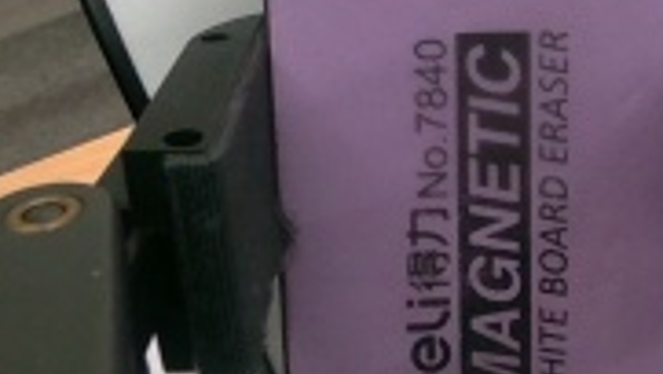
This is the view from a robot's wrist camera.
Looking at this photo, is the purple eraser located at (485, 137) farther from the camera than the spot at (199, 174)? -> yes
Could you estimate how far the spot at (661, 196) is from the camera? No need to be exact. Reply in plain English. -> 10 cm, roughly.
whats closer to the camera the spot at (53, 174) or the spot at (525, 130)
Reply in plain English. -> The spot at (525, 130) is closer.
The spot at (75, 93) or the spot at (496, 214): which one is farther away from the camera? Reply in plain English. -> The spot at (75, 93), I'd say.
